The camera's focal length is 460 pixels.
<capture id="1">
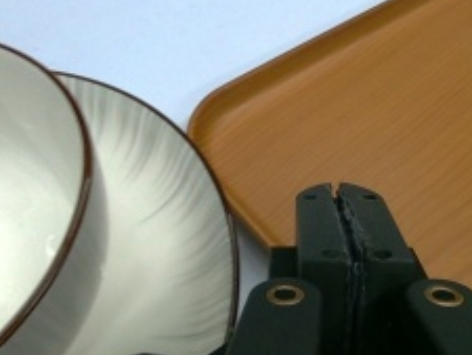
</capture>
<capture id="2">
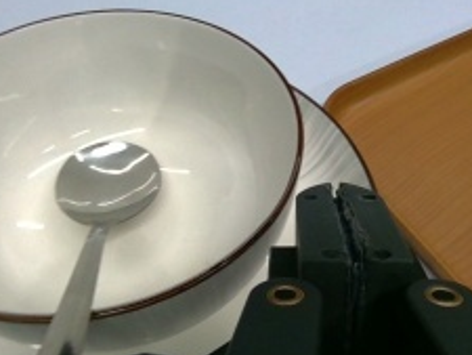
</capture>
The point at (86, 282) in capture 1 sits eleven centimetres from the camera.
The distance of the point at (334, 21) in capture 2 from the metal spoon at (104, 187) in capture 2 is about twenty centimetres.
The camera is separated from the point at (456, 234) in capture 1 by eighteen centimetres.
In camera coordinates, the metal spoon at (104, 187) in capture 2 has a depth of sixteen centimetres.
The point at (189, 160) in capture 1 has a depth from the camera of seventeen centimetres.
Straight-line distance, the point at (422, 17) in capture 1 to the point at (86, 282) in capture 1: twenty-four centimetres.
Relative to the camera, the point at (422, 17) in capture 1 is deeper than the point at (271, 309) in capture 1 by nineteen centimetres.
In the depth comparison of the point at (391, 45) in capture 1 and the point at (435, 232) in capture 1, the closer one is the point at (435, 232) in capture 1.
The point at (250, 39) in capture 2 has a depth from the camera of twenty-nine centimetres.
